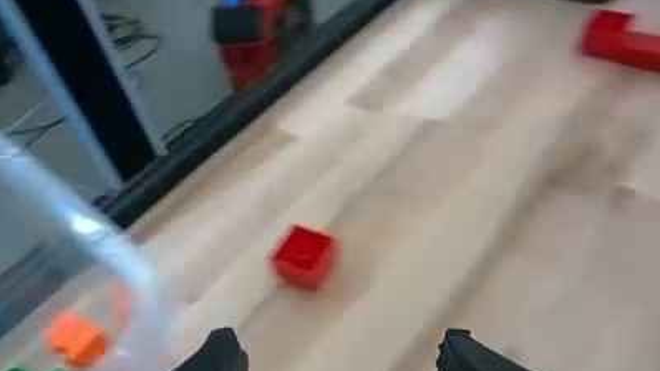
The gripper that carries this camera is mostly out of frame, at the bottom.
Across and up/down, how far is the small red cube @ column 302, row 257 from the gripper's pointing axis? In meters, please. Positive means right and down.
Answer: -0.006, 0.059
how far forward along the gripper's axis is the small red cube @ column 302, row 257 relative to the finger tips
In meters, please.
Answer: 0.222
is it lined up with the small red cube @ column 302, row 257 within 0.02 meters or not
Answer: nope
